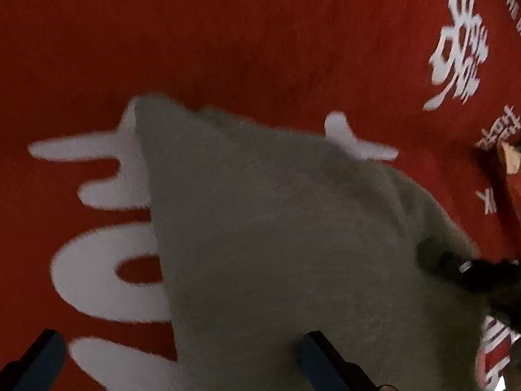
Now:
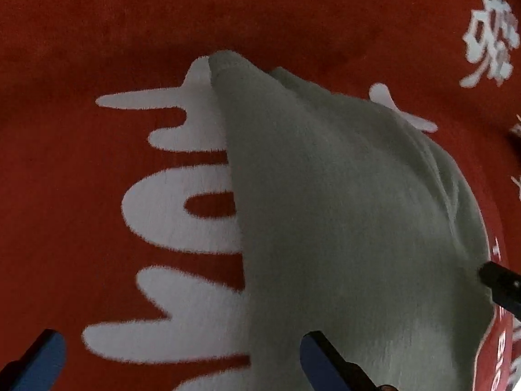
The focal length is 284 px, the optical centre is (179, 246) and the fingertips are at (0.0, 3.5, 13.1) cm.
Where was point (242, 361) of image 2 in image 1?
out of view
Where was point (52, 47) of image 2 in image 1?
out of view
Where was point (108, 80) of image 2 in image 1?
[40, 128]
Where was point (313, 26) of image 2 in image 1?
[262, 59]
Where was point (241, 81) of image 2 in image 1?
[165, 123]
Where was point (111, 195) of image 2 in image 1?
[43, 258]
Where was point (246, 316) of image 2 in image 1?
[182, 386]
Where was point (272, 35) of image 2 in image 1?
[215, 72]
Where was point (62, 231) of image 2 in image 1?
out of view
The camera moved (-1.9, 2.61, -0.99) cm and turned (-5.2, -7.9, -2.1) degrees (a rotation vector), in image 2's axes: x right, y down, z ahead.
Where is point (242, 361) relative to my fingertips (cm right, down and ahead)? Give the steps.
Same point in image 1: out of view, so can't triangulate
Estimated depth ≈ 16.7 cm
Right of the camera ≈ 4.0 cm
Down from the camera ≈ 7.2 cm
From the fingertips = (right, down, depth) − fingertips = (4.0, 7.2, 16.7) − (0.0, 3.5, 13.1) = (4.0, 3.7, 3.6) cm
Between the fingers? no
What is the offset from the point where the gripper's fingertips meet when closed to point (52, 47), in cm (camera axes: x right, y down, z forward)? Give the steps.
Same point in image 1: out of view, so can't triangulate
Estimated depth ≈ 15.7 cm
Right of the camera ≈ -9.5 cm
Down from the camera ≈ -14.9 cm
From the fingertips = (right, down, depth) − fingertips = (-9.5, -14.9, 15.7) − (0.0, 3.5, 13.1) = (-9.5, -18.4, 2.6) cm
Between the fingers? no
